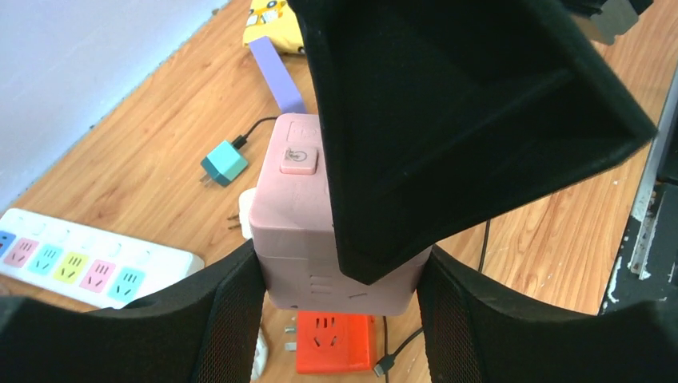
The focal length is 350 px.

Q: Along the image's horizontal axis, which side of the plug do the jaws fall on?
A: right
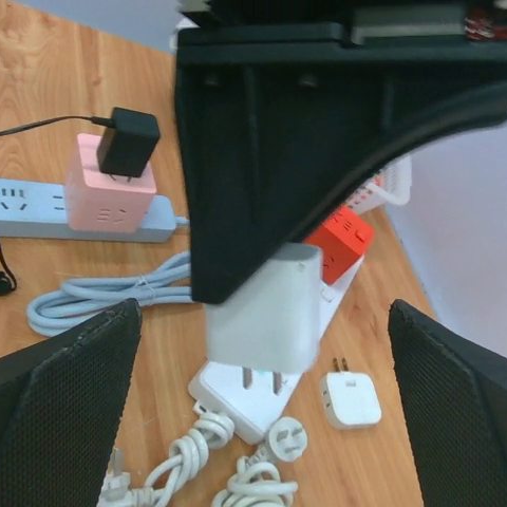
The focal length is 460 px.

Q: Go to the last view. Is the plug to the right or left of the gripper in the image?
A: right
